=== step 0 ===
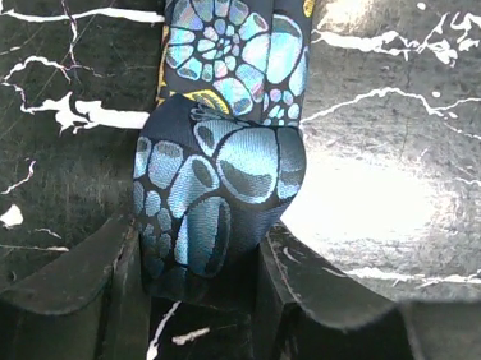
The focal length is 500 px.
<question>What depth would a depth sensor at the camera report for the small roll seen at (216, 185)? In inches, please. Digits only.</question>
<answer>4.2</answer>
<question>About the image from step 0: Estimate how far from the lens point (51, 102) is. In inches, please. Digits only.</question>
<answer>6.0</answer>
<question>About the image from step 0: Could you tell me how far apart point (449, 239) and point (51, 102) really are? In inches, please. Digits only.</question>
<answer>5.3</answer>
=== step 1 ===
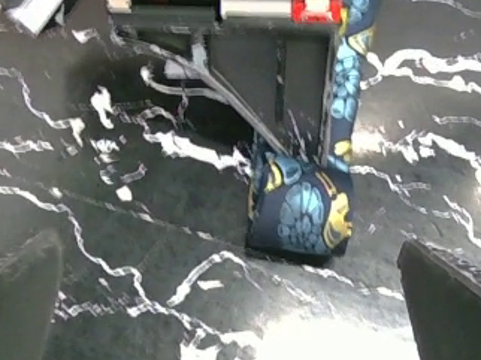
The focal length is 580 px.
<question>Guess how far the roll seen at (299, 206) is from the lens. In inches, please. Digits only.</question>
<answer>10.3</answer>
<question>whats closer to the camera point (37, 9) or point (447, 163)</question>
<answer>point (37, 9)</answer>
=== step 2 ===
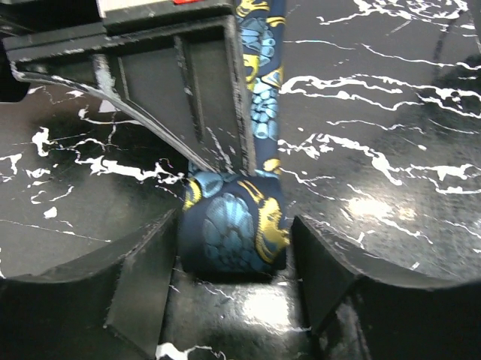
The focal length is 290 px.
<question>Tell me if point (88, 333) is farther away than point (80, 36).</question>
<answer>Nope</answer>
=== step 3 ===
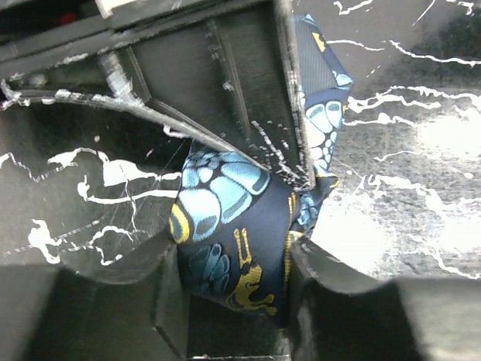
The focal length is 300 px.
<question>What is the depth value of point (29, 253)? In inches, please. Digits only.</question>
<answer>5.6</answer>
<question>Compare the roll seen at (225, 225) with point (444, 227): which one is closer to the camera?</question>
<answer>roll seen at (225, 225)</answer>
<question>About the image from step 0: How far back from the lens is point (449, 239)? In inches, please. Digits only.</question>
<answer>6.5</answer>
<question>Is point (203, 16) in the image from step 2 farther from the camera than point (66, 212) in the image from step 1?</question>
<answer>Nope</answer>
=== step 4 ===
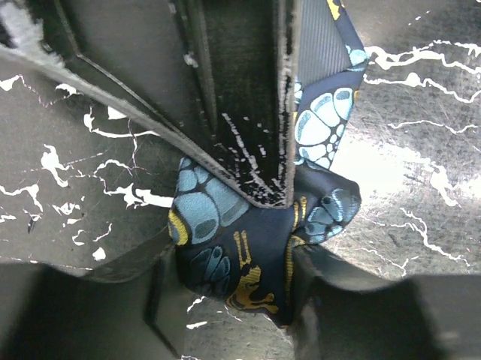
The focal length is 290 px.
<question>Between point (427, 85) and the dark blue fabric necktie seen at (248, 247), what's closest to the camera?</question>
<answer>dark blue fabric necktie seen at (248, 247)</answer>
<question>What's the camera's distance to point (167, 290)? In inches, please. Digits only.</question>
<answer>4.0</answer>
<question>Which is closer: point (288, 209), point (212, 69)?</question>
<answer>point (212, 69)</answer>
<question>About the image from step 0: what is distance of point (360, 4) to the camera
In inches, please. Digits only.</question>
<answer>6.7</answer>
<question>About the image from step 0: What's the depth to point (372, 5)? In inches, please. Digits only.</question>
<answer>6.7</answer>
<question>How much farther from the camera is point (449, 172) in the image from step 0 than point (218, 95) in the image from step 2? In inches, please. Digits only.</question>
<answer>1.4</answer>
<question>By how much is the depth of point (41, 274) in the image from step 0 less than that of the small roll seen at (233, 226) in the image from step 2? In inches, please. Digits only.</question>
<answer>1.4</answer>
